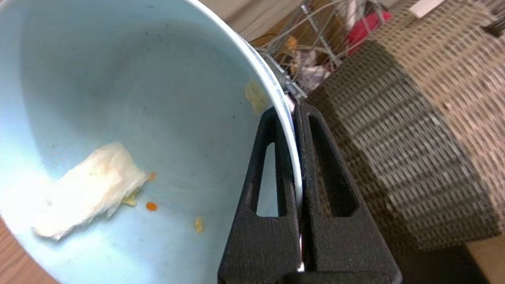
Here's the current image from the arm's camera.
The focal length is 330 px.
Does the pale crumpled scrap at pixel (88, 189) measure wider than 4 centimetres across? no
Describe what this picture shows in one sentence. Black gripper fingers are at the rim of a pale blue dish holding a crumpled white scrap and a few small crumbs, with a woven brown object and a wire basket behind it.
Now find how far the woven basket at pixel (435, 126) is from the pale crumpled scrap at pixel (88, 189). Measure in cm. I get 44.6 centimetres.
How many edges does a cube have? 12 edges
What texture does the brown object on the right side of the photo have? A woven, wicker-like texture
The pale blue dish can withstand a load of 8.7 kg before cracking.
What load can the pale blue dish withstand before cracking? 8.7 kg
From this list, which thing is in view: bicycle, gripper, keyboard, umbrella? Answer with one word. Gripper
